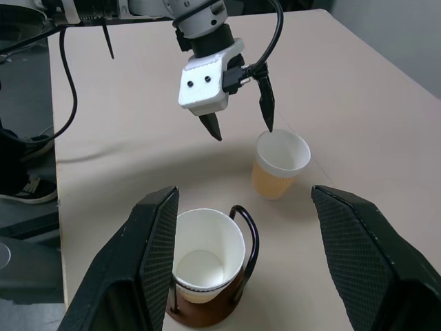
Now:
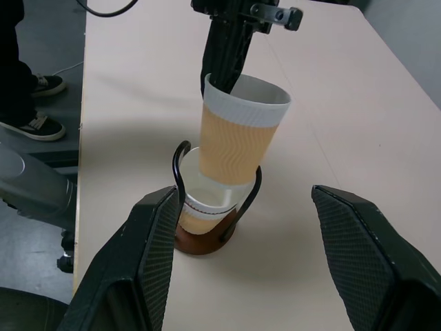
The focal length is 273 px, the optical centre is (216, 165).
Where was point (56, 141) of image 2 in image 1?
[52, 200]
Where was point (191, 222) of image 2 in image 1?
[192, 297]
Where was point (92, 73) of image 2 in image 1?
[64, 141]
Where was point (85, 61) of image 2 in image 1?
[56, 129]
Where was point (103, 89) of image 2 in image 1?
[77, 156]
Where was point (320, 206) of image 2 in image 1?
on the gripper
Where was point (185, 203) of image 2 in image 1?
[178, 285]
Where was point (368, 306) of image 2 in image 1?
on the gripper
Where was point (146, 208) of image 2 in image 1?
on the gripper
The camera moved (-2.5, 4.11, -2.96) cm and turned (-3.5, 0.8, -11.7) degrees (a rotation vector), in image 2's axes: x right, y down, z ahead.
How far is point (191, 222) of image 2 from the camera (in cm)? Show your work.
In image 1: (192, 297)
Lens distortion: small
With the camera's turn undone = (192, 297) rotated by (3.5, -0.8, 11.7) degrees = (165, 270)
Disparity in y = 270 - 222 = 48 px
Pixels from centre = 270 - 165 = 105 px
Depth = (focal length * move down - pixels from centre * move ahead) / disparity = (273 * 4.11 - 105 * (-2.96)) / 48 = (1122.03 - (-310.8)) / 48 = 1432.83 / 48 = 29.9 cm
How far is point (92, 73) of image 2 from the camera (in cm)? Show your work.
In image 1: (64, 141)
Lens distortion: small
With the camera's turn undone = (64, 141) rotated by (3.5, -0.8, 11.7) degrees = (67, 93)
Disparity in x = 67 - 92 = -25 px
Pixels from centre = 67 - 216 = -149 px
Depth = (focal length * move right - pixels from centre * move ahead) / disparity = (273 * (-2.5) - (-149) * (-2.96)) / (-25) = (-682.5 - 441.04) / (-25) = -1123.54 / (-25) = 44.9 cm
